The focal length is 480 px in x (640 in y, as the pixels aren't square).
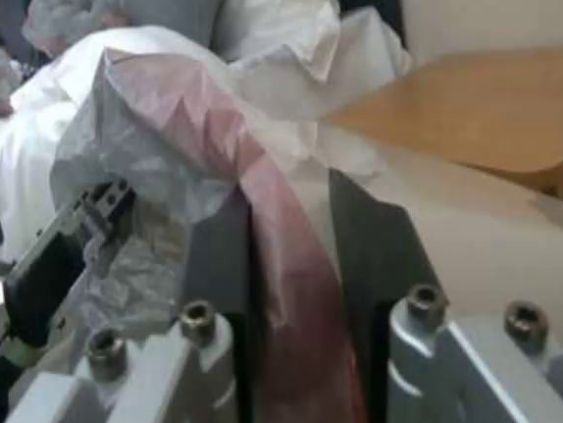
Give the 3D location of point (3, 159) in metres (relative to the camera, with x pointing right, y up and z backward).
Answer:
(-0.361, 0.050, -0.598)

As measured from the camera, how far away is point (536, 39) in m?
0.718

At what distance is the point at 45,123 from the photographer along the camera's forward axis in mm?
638

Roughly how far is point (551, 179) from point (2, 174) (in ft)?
1.993

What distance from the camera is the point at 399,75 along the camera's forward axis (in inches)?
35.05

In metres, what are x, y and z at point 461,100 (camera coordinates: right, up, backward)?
(0.226, 0.106, -0.609)

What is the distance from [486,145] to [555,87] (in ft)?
0.498

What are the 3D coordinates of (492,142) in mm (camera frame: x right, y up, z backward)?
(203, 50, -469)

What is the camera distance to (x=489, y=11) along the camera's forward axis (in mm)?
765

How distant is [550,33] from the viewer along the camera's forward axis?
69.6 centimetres

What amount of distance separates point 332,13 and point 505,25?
0.278 m

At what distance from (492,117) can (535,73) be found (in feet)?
0.444

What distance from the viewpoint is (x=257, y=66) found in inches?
30.36

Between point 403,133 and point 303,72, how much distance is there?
280 millimetres

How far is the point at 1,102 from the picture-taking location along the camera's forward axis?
3.608 feet

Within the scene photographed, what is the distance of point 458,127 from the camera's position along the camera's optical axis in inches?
20.95

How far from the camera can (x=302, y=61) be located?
31.11 inches
